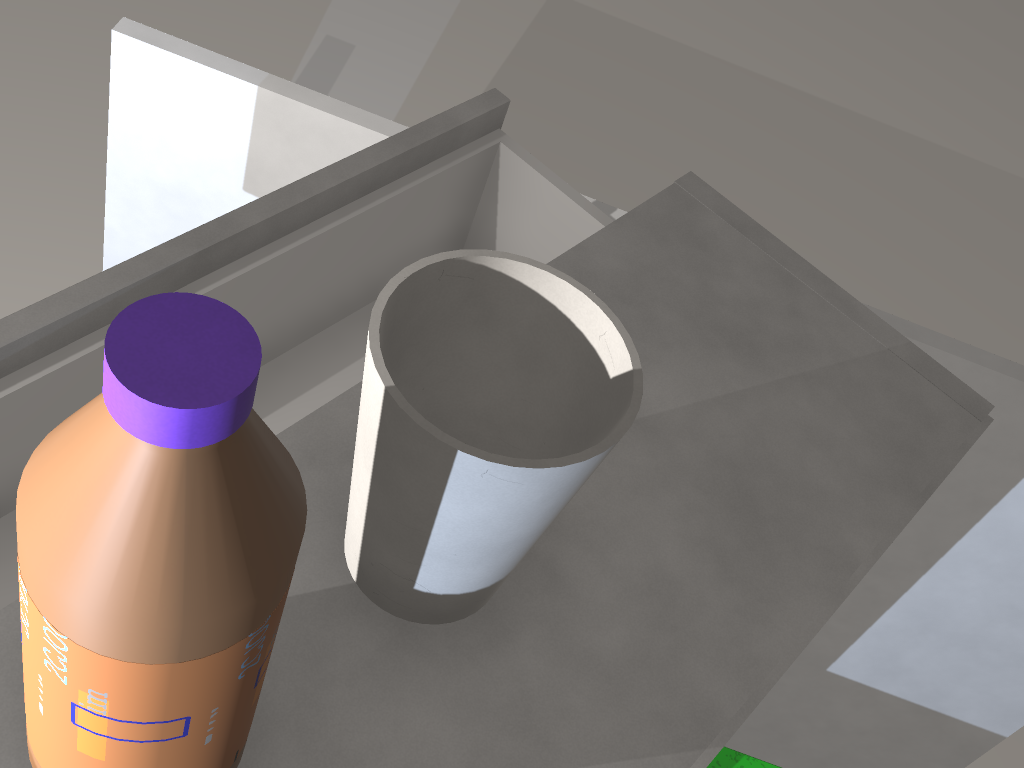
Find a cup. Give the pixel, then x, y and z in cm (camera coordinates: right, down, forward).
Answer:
(491, 391), at (-0.7, 0.3, 41.6)

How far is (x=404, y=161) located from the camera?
0.609 metres

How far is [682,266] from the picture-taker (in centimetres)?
57.7

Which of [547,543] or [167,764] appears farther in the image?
[547,543]

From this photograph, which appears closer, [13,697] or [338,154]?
[13,697]

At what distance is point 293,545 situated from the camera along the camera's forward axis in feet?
0.911

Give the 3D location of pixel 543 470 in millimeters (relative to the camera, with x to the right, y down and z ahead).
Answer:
(9, 24, 332)

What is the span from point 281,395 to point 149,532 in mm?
367

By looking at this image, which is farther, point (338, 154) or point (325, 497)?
point (338, 154)

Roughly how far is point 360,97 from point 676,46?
96.5 centimetres

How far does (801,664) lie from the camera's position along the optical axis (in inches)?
52.37

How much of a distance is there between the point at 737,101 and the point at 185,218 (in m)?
2.338

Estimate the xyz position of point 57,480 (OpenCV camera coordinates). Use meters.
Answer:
(-0.096, 0.020, 0.257)

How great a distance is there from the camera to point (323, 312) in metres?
0.635

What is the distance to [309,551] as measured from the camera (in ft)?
1.390

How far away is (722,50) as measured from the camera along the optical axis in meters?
3.295

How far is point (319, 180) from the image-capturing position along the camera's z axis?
0.571 m

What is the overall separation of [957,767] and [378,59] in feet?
6.728
